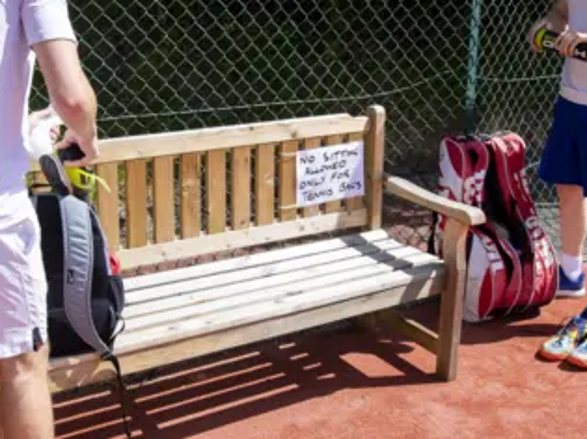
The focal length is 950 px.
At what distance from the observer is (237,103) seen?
22.0 ft

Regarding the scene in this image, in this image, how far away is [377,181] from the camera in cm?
405

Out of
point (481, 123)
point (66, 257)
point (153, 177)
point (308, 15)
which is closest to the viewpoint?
point (66, 257)

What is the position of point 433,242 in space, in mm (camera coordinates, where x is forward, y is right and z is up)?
(4345, 631, -104)

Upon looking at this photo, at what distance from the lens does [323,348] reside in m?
4.10

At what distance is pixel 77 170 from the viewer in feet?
9.39

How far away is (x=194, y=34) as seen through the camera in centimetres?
689

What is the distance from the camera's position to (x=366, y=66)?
734 cm

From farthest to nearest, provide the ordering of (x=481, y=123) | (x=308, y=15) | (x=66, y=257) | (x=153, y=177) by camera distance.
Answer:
(x=481, y=123) → (x=308, y=15) → (x=153, y=177) → (x=66, y=257)

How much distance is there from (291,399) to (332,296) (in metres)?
0.48

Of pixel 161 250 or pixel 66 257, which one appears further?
pixel 161 250

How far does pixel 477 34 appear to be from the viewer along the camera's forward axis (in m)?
4.34

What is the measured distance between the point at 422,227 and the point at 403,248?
241 cm

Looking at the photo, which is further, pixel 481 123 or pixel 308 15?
pixel 481 123

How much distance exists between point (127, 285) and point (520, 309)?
188 centimetres

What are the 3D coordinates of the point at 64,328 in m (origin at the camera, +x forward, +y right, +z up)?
(2.80, -0.67, -0.32)

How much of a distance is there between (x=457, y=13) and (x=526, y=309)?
354cm

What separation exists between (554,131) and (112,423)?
7.34ft

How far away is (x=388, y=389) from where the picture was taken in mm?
3757

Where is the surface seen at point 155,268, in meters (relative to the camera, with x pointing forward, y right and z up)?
(5.10, -0.74, -0.26)

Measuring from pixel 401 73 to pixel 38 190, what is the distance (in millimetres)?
4812

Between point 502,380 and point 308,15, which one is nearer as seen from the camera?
point 502,380

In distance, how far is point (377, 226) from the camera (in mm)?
4146
